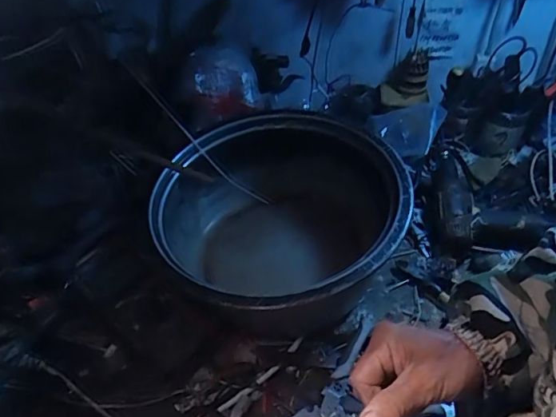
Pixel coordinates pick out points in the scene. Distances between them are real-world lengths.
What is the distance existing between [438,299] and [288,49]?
0.525 m

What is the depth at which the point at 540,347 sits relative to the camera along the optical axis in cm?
38.3

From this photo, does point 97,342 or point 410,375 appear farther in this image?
point 97,342

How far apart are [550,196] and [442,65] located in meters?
0.320

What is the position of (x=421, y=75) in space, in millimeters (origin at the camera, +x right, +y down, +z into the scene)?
(287, -266, 974)

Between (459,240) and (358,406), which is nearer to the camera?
(358,406)

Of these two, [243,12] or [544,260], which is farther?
[243,12]

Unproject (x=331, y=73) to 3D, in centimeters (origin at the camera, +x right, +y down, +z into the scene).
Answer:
(10.5, -26.4, 94.9)

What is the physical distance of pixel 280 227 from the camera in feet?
2.564

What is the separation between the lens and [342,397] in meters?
0.622

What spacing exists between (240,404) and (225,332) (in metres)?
0.102

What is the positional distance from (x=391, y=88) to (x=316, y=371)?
59.9cm

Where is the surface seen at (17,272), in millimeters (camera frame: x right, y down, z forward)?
(-314, 77, 591)

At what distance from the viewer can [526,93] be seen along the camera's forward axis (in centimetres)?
90.5

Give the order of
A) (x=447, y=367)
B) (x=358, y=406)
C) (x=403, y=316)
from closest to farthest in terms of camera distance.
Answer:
(x=447, y=367) → (x=358, y=406) → (x=403, y=316)

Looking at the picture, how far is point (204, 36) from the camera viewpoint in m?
1.003

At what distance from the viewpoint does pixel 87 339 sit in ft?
2.170

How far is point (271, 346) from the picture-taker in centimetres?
68.0

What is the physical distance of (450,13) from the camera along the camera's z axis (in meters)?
0.909

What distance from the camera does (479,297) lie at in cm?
40.1

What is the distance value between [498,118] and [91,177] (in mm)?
752

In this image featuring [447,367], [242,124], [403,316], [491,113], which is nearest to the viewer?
[447,367]

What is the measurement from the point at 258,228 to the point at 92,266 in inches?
10.38
